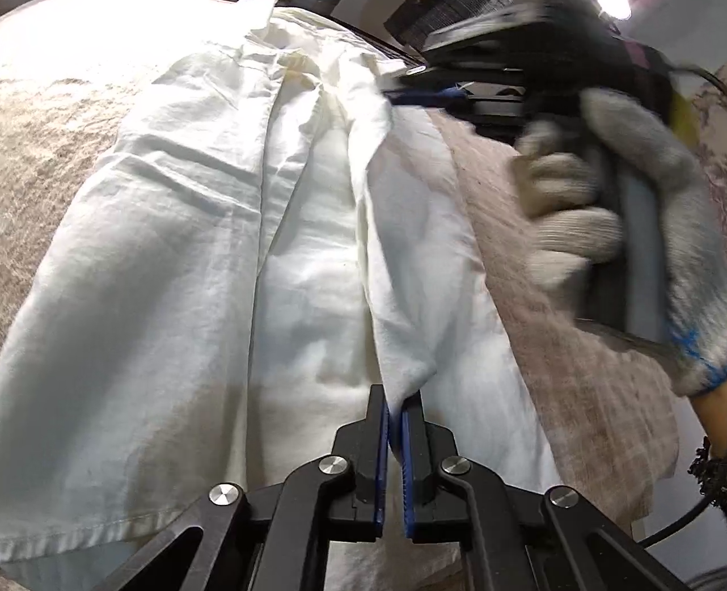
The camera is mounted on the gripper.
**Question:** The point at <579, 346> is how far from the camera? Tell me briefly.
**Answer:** Estimated at 10.9 in.

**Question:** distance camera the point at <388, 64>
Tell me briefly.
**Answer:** Roughly 15.4 in.

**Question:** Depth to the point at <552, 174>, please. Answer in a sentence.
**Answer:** It's about 4.4 in away.

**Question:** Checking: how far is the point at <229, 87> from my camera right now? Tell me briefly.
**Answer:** Looks like 7.2 in.

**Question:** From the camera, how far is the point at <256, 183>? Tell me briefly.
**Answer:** Close to 6.0 in.

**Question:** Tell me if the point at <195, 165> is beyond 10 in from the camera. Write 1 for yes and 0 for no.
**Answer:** 0

